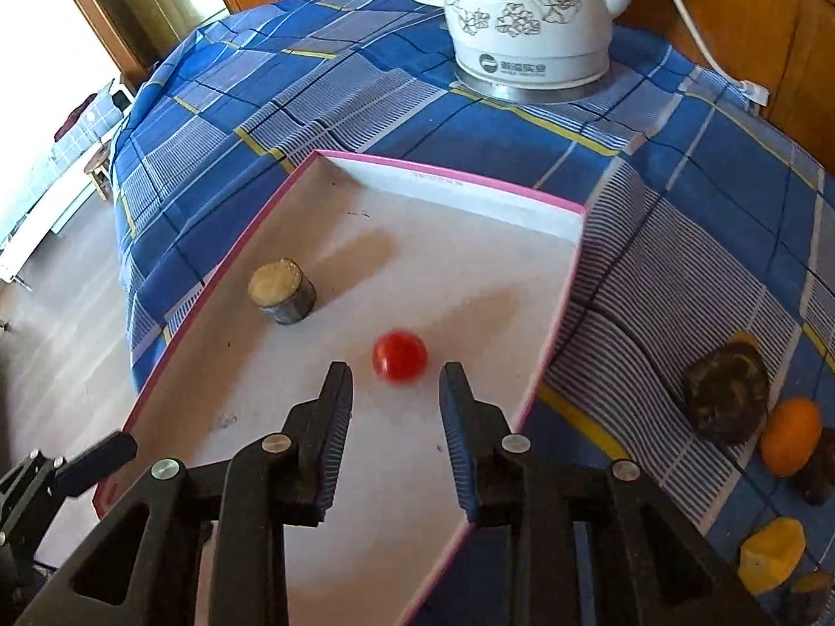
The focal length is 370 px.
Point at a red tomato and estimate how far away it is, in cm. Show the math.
Location: (397, 352)
Edges: (372, 355), (426, 355)
Size in pixels = 426 - 372 = 54 px
Physical size: about 2.5 cm
Distance = focal length * physical size / size in pixels = 370 * 2.5 / 54 = 17.1 cm
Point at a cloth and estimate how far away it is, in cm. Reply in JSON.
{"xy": [653, 289], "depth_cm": 16.5}
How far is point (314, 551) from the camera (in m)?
0.143
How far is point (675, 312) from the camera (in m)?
0.159
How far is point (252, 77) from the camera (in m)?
0.455
